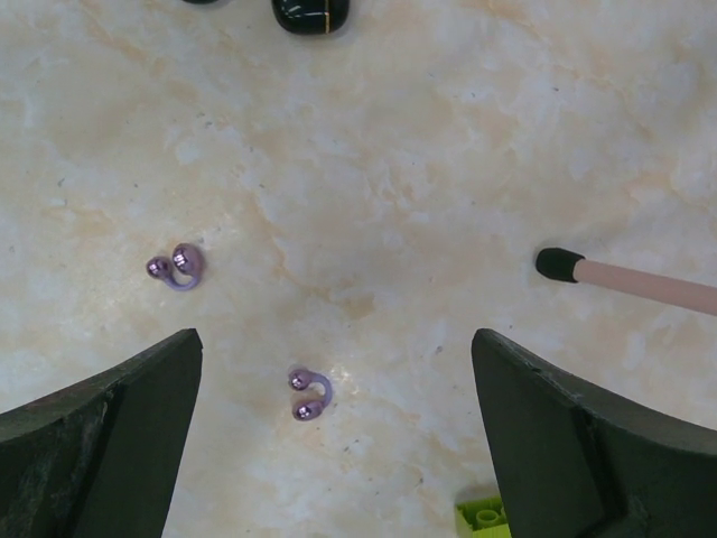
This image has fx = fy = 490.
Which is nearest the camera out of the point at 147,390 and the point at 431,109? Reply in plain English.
In this photo, of the point at 147,390 and the point at 431,109, the one closer to the camera is the point at 147,390.
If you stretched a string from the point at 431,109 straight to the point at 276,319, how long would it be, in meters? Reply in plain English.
The distance separating the point at 431,109 and the point at 276,319 is roughly 0.159 m.
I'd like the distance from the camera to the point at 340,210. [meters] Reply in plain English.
The estimated depth of the point at 340,210 from the camera is 0.291 m.
